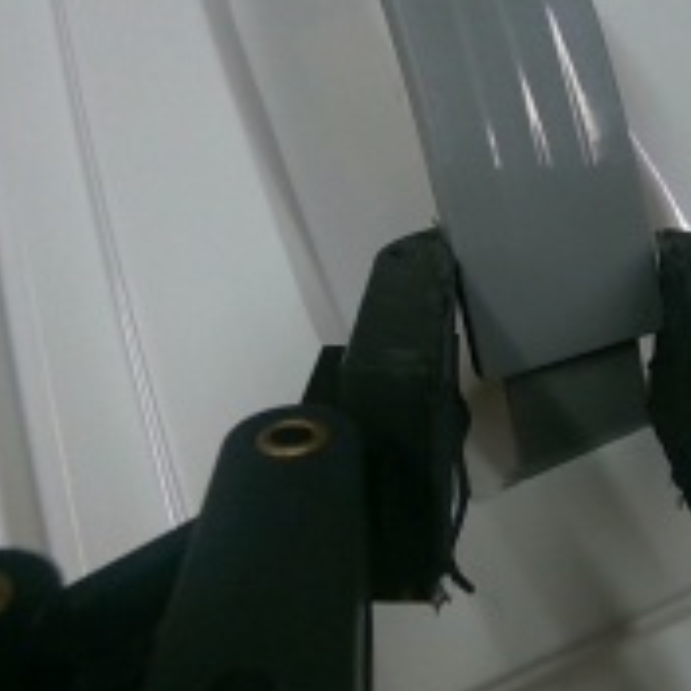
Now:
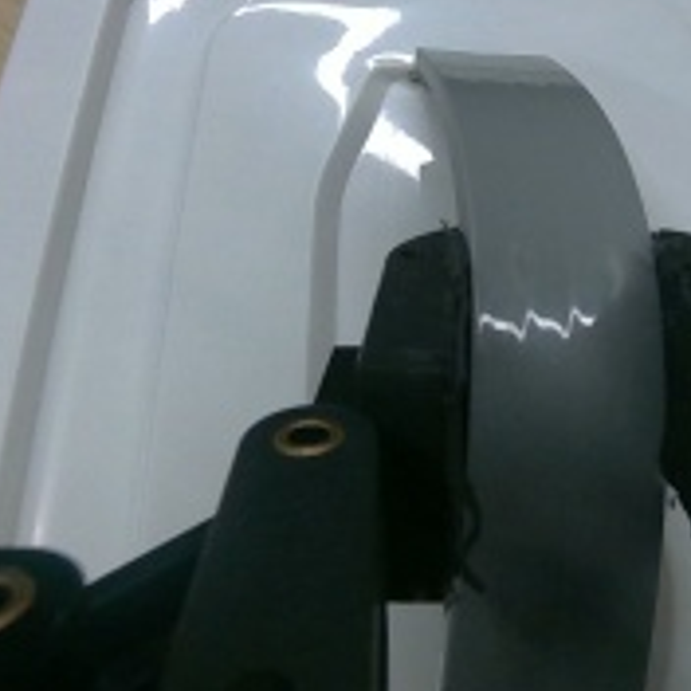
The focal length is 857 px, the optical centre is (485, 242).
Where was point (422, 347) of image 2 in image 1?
on the gripper
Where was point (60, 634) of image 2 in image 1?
on the gripper
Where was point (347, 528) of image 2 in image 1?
on the gripper
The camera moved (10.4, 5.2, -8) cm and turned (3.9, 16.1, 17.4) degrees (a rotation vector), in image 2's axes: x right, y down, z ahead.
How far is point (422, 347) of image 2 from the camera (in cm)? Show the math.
Match in image 1: it moves with the camera, so can't triangulate
Estimated depth: about 7.7 cm
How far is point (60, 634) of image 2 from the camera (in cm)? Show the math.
Match in image 1: it moves with the camera, so can't triangulate
Estimated depth: about 5.6 cm
